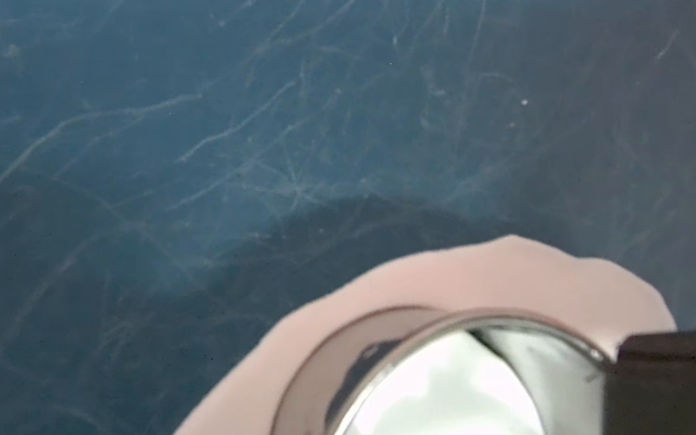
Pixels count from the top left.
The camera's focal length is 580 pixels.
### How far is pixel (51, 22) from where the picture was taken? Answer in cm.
approx. 10.6 cm

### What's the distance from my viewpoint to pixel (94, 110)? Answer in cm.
approx. 10.8 cm

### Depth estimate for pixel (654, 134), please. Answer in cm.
approx. 15.5 cm

